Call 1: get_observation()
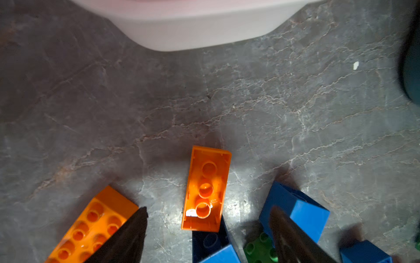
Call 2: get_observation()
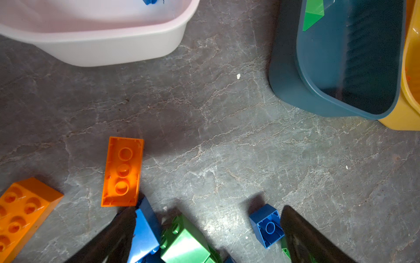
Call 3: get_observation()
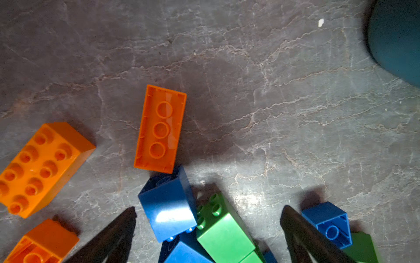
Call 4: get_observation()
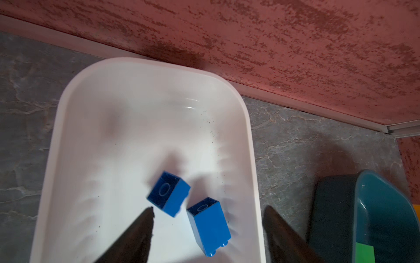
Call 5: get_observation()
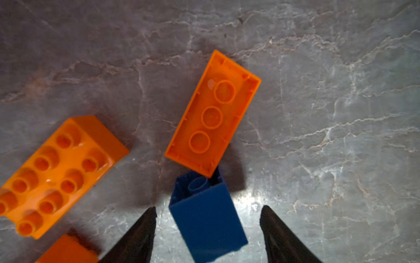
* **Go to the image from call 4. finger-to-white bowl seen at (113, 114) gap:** 14.6 centimeters
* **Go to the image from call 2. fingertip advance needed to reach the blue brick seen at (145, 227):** 2.4 centimeters
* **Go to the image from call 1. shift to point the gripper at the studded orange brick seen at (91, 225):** left by 8.4 centimeters, down by 1.7 centimeters
